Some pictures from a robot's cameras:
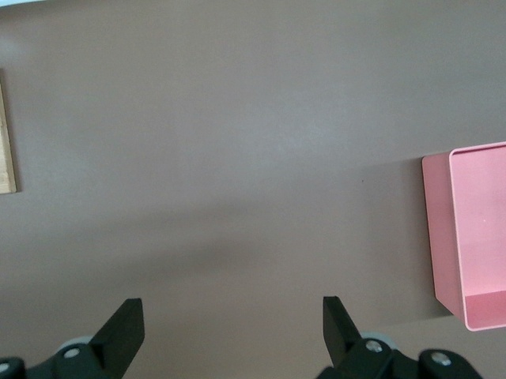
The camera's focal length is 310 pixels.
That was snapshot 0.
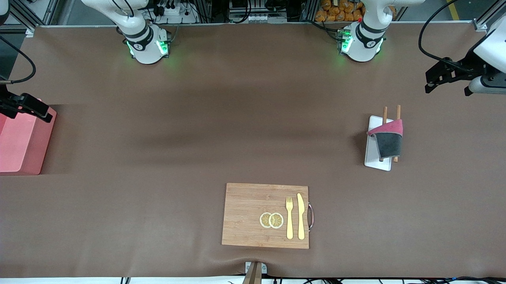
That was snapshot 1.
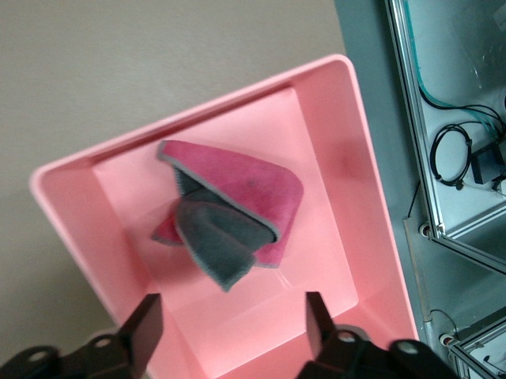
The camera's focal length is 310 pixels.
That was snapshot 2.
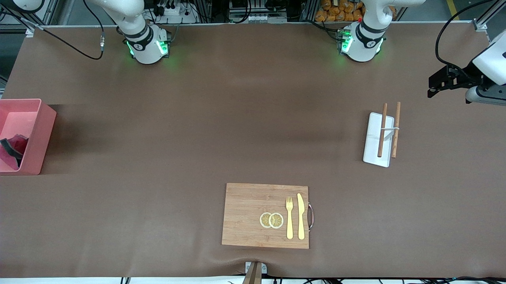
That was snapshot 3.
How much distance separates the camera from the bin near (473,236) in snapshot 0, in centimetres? 61.5 centimetres
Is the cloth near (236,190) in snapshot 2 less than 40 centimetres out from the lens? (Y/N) Y
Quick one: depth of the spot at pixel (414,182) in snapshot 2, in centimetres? 130.7 centimetres
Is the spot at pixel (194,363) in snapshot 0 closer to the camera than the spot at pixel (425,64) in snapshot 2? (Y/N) Y
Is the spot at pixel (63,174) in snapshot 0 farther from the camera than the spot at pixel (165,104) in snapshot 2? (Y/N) Y
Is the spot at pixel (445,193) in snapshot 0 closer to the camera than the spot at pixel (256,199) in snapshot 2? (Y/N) N
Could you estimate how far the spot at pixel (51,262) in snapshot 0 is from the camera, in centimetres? 61.2 centimetres
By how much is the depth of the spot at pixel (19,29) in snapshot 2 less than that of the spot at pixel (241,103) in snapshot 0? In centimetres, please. 33.6 centimetres
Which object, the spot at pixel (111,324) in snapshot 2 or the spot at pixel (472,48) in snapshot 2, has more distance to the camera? the spot at pixel (472,48) in snapshot 2
